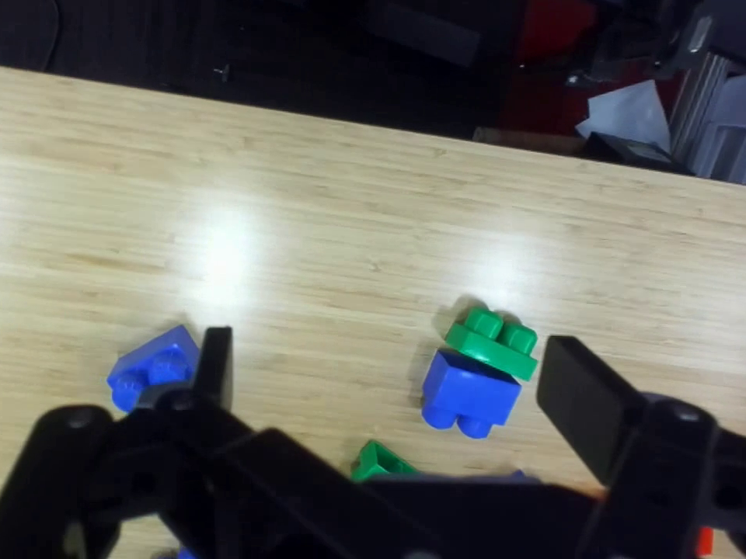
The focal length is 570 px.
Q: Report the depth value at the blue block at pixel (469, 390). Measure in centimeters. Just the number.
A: 44.3
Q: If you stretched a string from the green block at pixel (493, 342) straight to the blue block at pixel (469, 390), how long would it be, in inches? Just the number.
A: 1.7
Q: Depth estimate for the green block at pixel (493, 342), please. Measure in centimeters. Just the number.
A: 43.1
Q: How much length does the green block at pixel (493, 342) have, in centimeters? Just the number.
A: 5.9
